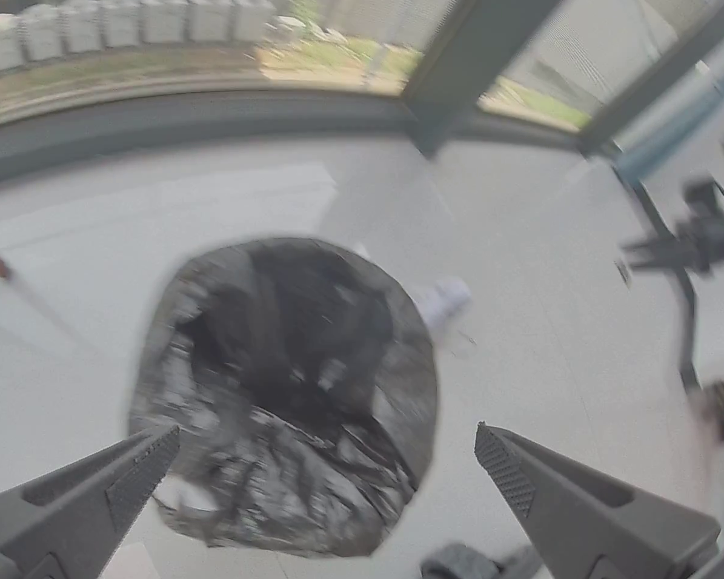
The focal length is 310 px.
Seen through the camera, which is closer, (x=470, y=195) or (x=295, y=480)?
(x=295, y=480)

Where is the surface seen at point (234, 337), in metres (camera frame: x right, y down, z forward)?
(-0.094, 0.036, 0.220)

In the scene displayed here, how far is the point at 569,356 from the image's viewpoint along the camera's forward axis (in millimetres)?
784

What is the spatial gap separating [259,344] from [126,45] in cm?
50.3

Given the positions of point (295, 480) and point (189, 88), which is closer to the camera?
point (295, 480)

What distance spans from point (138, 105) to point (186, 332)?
1.586 feet

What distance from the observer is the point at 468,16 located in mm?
535

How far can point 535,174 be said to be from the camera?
43.68 inches

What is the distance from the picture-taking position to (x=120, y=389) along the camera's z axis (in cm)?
32.2

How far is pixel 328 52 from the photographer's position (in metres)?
0.535

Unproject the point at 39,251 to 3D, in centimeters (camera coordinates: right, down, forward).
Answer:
(-46.4, -5.3, 31.1)

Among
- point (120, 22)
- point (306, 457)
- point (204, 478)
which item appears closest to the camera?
point (204, 478)

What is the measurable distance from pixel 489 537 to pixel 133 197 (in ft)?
2.833

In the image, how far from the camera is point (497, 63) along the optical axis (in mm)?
544

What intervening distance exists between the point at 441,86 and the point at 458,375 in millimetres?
643

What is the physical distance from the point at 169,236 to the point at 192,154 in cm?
17.7

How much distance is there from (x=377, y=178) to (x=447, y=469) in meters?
0.587

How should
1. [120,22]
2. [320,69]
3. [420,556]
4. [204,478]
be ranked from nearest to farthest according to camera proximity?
[204,478], [120,22], [420,556], [320,69]

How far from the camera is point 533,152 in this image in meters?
1.203

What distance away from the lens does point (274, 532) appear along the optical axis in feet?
0.536

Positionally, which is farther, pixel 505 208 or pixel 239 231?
pixel 505 208

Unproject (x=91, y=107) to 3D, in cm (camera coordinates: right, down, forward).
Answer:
(-44.3, -30.8, 35.8)

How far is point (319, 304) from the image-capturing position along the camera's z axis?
0.887 feet
